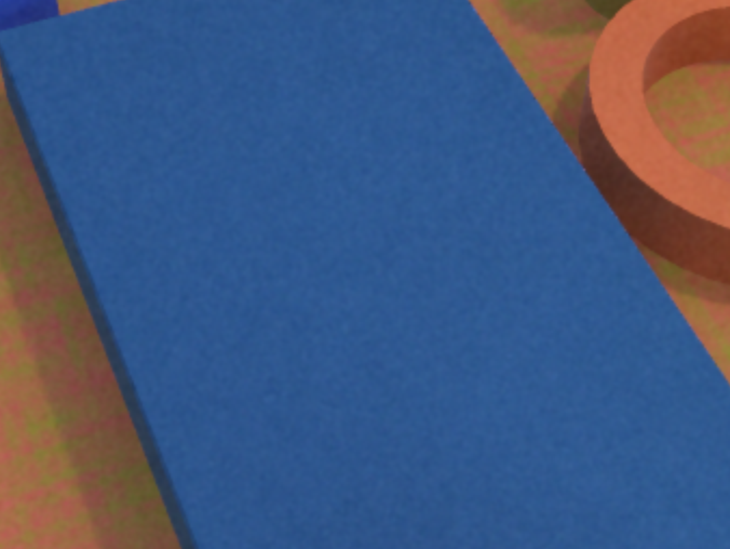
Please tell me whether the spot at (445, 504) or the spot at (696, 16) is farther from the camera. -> the spot at (696, 16)
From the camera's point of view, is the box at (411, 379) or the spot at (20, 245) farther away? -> the spot at (20, 245)
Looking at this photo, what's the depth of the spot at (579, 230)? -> 40.0 centimeters
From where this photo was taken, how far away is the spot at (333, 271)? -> 39.1 centimeters
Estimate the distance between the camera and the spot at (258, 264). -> 39.2 centimeters
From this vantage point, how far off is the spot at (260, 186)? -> 40.7 centimeters
